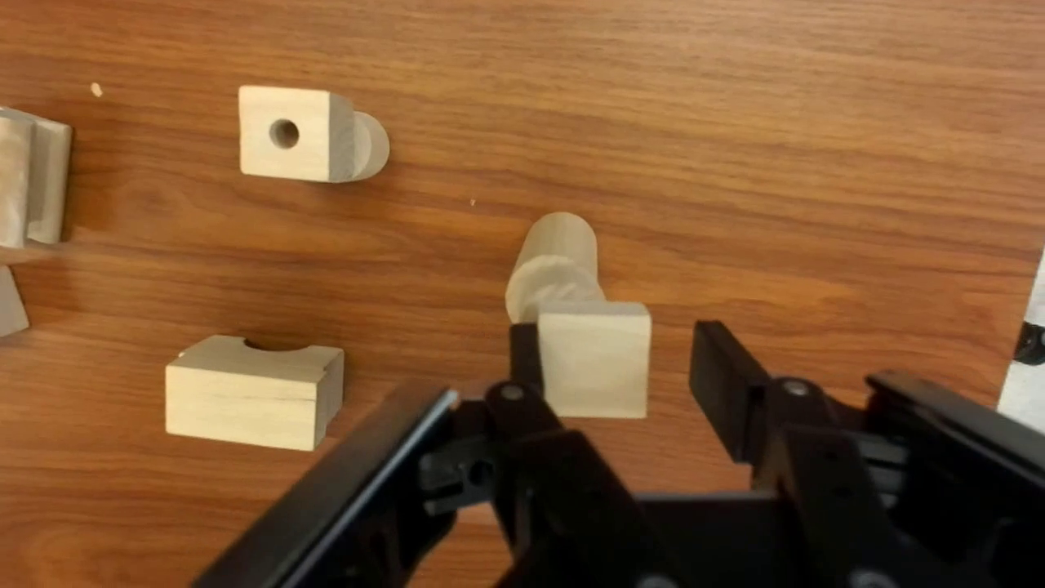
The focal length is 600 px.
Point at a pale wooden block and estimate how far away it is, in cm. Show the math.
Location: (255, 397)
Opposite edges: (248, 442), (258, 350)
Apparent span = sqrt((258 - 248)**2 + (442 - 350)**2) = 93 px
Real span ~ 3.9 cm
Depth = focal length * real span / apparent span = 600 * 3.9 / 93 = 25.2 cm
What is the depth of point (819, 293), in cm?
26.3
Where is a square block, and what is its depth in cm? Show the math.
Location: (295, 121)
Opposite edges: (240, 130), (353, 137)
Apparent span = sqrt((353 - 240)**2 + (137 - 130)**2) = 113 px
Real span ~ 3.8 cm
Depth = focal length * real span / apparent span = 600 * 3.8 / 113 = 20.2 cm
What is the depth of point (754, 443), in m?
0.132
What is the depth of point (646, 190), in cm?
25.7
